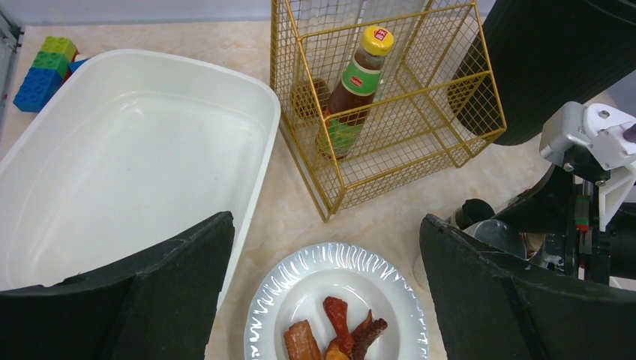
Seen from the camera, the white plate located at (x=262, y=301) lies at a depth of 0.364m.
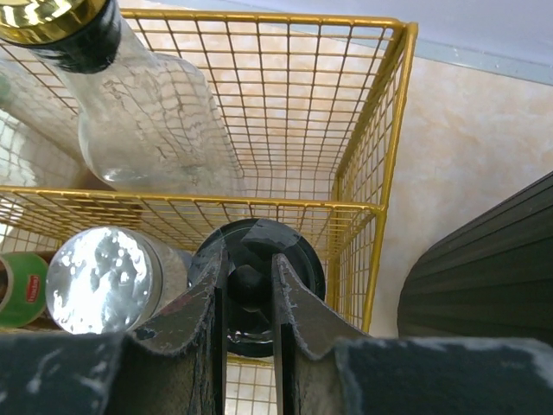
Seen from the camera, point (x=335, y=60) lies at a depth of 0.415m.
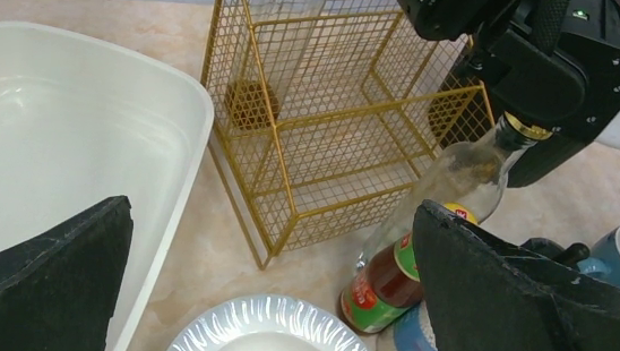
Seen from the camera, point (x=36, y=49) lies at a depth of 0.506m.
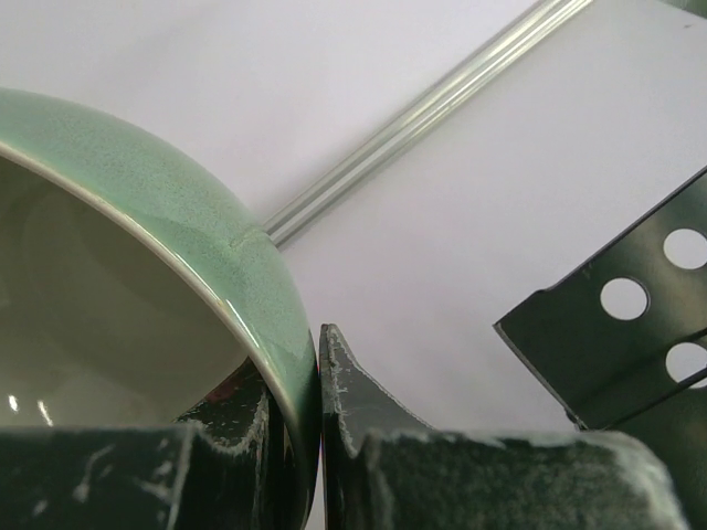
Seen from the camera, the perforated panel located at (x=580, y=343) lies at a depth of 0.256m.
